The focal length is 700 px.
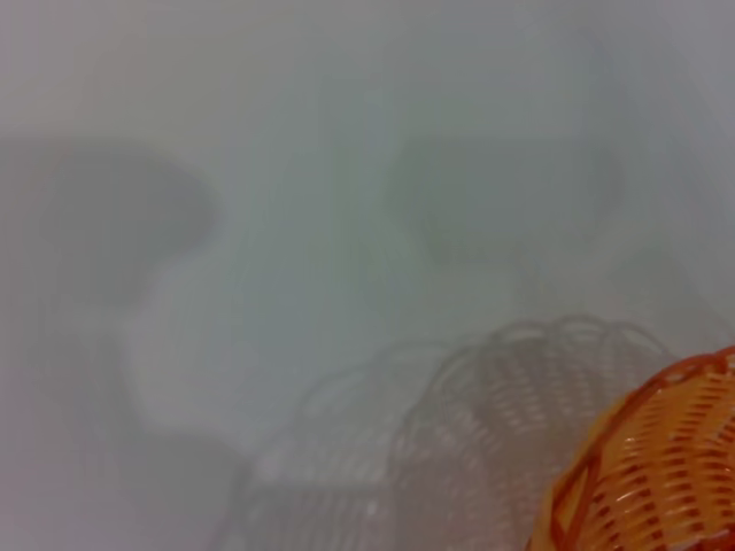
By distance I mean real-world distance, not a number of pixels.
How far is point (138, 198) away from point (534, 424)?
16.2 centimetres

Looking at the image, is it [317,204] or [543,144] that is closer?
[317,204]

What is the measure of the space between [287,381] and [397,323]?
0.152 feet

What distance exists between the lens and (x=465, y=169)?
27.3 centimetres

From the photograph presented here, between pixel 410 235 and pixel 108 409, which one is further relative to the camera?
pixel 410 235

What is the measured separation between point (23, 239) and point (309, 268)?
8.6 cm

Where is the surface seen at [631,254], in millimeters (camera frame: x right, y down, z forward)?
(117, -11, 305)

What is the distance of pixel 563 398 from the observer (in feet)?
0.891

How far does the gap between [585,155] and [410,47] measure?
9.2cm

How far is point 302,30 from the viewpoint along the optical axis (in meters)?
0.253

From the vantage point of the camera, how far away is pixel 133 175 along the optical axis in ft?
0.703

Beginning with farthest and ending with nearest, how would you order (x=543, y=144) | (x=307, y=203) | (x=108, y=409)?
(x=543, y=144) → (x=307, y=203) → (x=108, y=409)

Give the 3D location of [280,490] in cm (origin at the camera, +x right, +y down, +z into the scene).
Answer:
(-2.4, 6.5, 21.4)

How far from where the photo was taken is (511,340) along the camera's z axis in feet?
0.874

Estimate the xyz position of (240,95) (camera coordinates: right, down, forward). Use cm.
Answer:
(-4.0, -6.2, 23.6)

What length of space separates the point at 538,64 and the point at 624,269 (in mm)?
95

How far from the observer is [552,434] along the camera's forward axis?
0.871 ft

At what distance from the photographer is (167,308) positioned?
210 millimetres

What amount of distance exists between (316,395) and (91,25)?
0.443 feet

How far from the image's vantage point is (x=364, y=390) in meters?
0.234

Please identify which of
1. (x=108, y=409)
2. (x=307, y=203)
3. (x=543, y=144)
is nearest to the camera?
(x=108, y=409)

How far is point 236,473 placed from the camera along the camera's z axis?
20.9 cm
